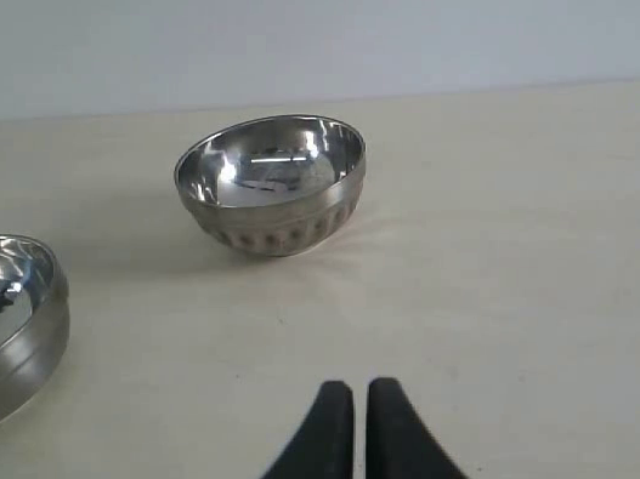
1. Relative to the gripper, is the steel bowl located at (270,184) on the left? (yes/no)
yes
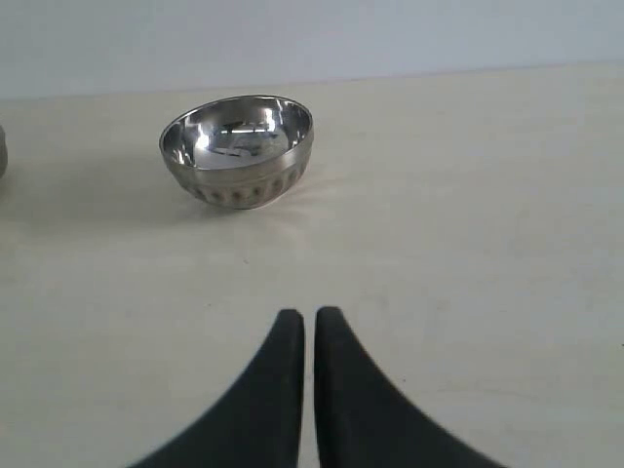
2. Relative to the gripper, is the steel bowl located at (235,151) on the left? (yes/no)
yes
